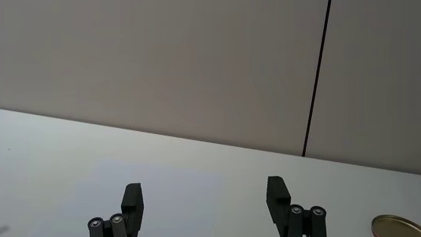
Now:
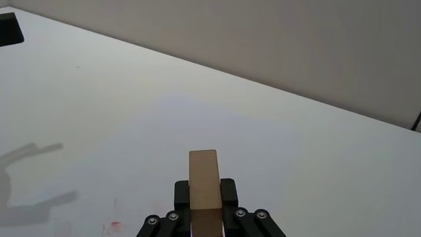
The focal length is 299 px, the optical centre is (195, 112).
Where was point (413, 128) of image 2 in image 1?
[303, 154]
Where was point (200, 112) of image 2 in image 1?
[133, 172]
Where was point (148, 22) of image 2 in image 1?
[73, 98]
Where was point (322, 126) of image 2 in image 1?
[235, 165]
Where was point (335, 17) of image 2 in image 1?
[228, 80]
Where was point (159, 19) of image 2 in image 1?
[84, 94]
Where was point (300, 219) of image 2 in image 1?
out of view
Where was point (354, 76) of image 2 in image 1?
[251, 121]
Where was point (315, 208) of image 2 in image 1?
[237, 232]
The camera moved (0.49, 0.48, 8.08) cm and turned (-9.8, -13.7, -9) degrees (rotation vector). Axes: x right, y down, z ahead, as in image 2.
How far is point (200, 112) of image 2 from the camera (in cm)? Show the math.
Same point in image 1: (133, 172)
Lens distortion: small
With the camera's turn undone = (133, 172) rotated by (9.8, 13.7, 9) degrees = (201, 115)
Disparity in y = 115 − 112 = 3 px, too small to triangulate
Estimated depth ≈ 42.4 cm
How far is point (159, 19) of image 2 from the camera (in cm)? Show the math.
Same point in image 1: (84, 94)
Lens distortion: small
With the camera's turn undone = (84, 94) rotated by (9.8, 13.7, 9) degrees = (166, 33)
Disparity in y = 33 − 19 = 14 px
Pixels from centre = 33 − 112 = -79 px
Depth = (focal length × move down − pixels from centre × move ahead) ÷ disparity = (299 × 0.48 − (-79) × 8.08) ÷ 14 = (143.52 − (-638.32)) ÷ 14 = 781.84 ÷ 14 = 55.8 cm
